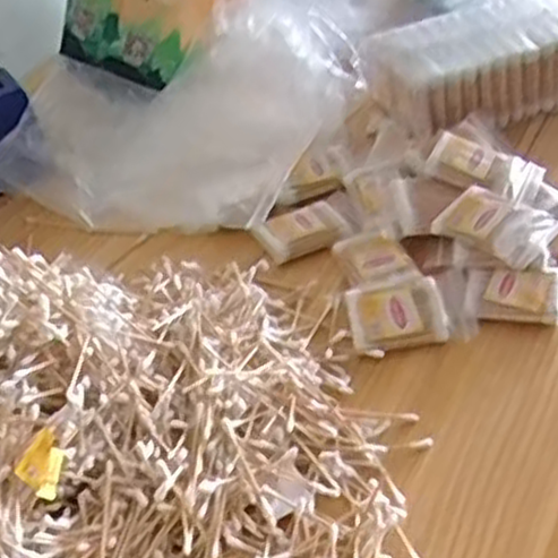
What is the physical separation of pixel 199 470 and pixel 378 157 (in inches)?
14.82

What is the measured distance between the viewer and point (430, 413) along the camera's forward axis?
606 mm

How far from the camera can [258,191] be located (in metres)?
0.774

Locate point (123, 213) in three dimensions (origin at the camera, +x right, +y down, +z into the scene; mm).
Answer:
(-146, -62, 812)

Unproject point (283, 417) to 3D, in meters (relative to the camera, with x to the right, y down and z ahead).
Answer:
(0.003, 0.095, 0.587)

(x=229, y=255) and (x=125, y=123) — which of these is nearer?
(x=229, y=255)

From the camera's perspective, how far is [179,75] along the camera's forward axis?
36.63 inches

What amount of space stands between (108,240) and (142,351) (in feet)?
0.691

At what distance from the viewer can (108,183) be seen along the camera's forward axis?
0.837 m

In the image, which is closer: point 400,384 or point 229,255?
point 400,384

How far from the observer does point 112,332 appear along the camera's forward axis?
57.8cm

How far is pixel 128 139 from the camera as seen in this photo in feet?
2.865

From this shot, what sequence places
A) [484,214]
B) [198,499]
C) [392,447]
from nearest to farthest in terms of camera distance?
[198,499] < [392,447] < [484,214]

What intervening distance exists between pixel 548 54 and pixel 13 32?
592 millimetres

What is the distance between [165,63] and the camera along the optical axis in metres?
0.925

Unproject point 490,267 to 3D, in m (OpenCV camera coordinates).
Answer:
(0.168, -0.009, 0.678)

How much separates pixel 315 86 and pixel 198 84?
5.08 inches

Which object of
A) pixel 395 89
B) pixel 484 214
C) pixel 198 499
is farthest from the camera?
pixel 395 89

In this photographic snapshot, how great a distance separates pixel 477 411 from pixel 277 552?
0.176 m

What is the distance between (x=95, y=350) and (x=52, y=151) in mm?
328

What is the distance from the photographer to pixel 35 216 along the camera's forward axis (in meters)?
0.820

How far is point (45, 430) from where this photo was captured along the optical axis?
19.91 inches

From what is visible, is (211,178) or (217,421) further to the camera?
(211,178)
